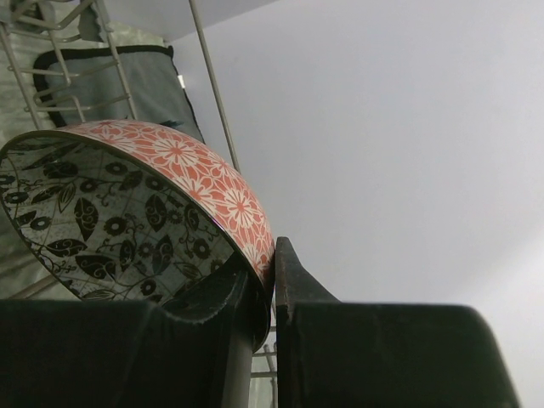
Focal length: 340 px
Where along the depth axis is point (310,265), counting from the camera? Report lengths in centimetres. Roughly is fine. ~63 cm.
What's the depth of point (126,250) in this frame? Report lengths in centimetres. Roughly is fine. ~17 cm.
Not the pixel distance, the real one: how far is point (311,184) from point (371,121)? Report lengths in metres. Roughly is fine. ~0.15 m.
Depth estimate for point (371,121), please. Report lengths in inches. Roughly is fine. ~21 in.
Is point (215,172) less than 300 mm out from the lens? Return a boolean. True
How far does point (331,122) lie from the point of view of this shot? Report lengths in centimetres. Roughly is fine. ~55 cm.
